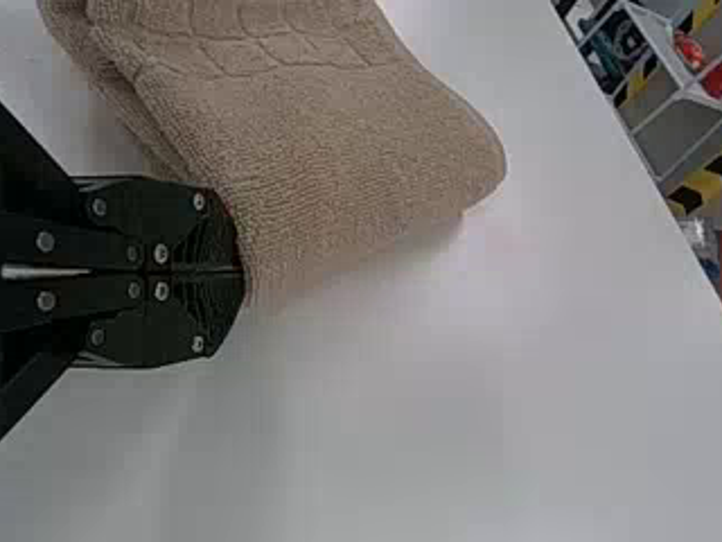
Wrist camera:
Query: Depth of the spot at pixel [362, 351] from the viewer?
Result: 22.6 centimetres
Query: What's the distance from my viewpoint to the spot at pixel [57, 118]?
Result: 23.6 centimetres
Query: Which of these two is further from the camera: the spot at pixel [718, 208], the spot at pixel [461, 281]?
Result: The spot at pixel [718, 208]
